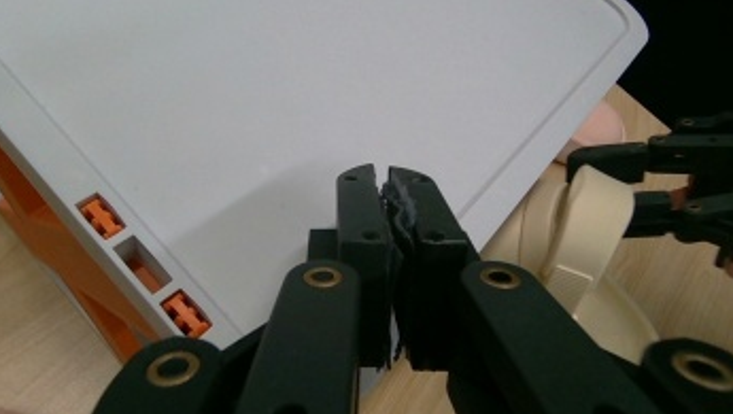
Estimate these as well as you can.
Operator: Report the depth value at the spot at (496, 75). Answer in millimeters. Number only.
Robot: 161
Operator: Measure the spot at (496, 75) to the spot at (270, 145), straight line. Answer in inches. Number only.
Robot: 3.5
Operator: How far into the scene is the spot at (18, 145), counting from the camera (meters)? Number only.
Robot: 0.089
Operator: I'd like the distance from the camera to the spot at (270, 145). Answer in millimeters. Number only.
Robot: 114
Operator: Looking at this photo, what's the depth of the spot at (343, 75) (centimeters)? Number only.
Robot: 13.5
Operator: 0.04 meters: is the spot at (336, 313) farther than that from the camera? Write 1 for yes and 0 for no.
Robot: 1
